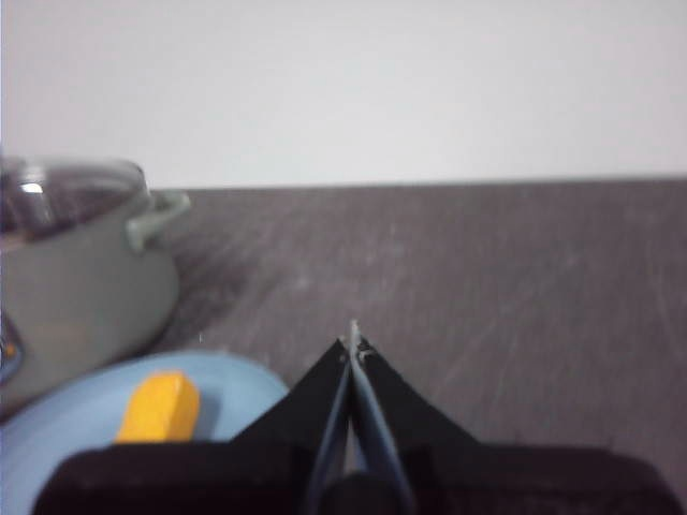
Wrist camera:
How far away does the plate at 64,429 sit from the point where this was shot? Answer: 32.9 centimetres
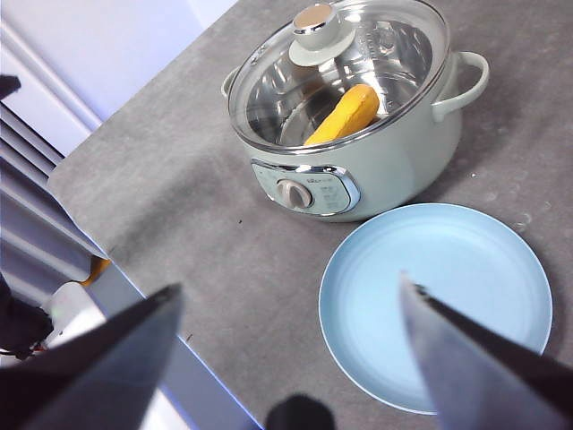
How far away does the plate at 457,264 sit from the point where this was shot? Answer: 39.6 centimetres
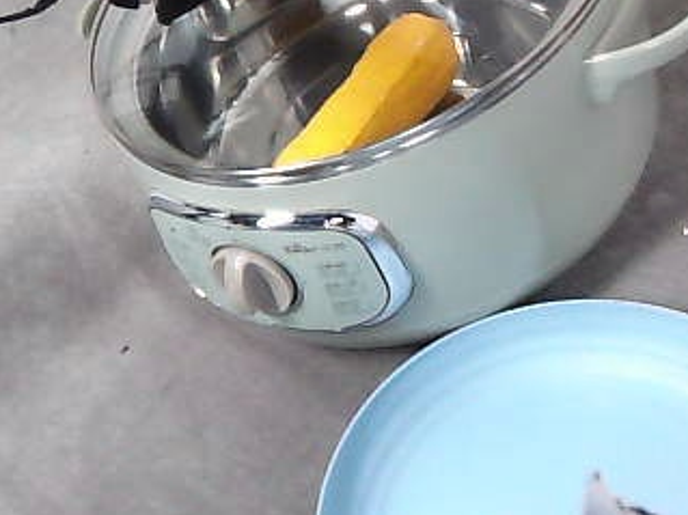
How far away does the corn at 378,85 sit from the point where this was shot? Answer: 46.8 centimetres
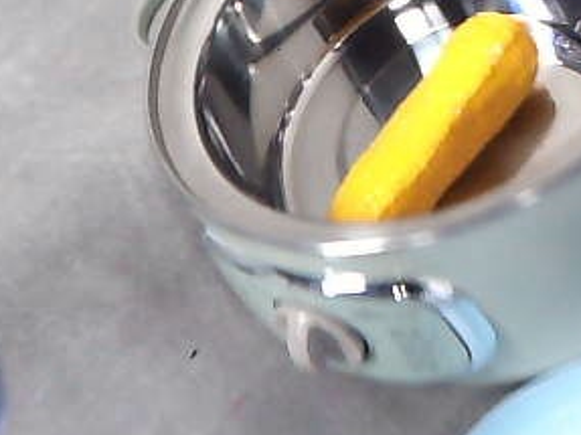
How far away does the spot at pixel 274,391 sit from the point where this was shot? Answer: 45.2 centimetres
